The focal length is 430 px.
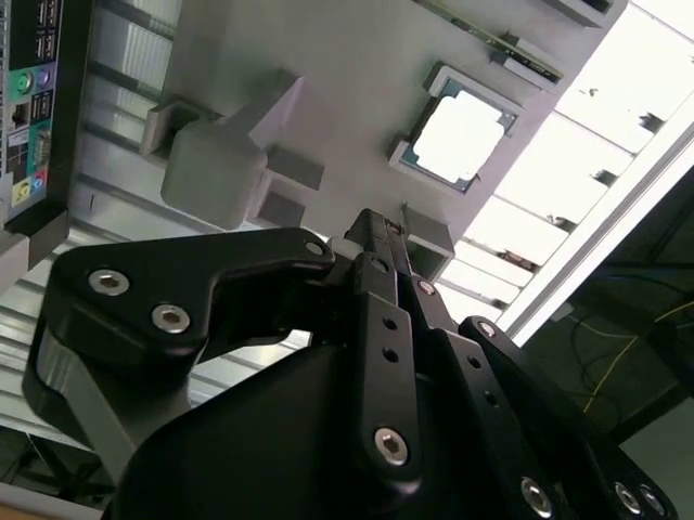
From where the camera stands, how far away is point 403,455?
62 mm

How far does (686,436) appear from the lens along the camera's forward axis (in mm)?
1497

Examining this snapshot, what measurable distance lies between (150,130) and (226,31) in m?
0.071

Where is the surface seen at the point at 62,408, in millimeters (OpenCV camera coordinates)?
(-51, 27, 76)

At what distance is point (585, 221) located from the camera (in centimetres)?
30.0

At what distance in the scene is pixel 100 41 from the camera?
0.829ft

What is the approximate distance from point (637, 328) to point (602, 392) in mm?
332

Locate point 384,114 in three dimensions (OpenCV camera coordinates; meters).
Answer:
(0.024, -0.088, 0.262)

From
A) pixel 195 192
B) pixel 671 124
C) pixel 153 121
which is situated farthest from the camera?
pixel 671 124

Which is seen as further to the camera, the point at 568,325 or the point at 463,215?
the point at 568,325

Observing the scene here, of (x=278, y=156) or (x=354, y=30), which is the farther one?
(x=278, y=156)

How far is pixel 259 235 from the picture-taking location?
0.105m

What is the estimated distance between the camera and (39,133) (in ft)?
0.832

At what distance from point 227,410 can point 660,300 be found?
1565mm

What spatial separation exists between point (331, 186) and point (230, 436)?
23.9cm

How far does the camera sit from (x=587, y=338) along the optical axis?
1.411m

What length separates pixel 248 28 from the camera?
0.242 m

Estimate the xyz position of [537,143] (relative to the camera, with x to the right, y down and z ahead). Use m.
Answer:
(0.123, -0.073, 0.273)

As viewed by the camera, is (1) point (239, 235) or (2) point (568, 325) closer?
(1) point (239, 235)

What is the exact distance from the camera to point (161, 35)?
0.249 metres

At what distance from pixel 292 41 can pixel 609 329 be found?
4.913 ft

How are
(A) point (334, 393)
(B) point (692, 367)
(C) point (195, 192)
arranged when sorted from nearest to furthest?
(A) point (334, 393) → (C) point (195, 192) → (B) point (692, 367)

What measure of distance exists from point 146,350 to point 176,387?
0.010m
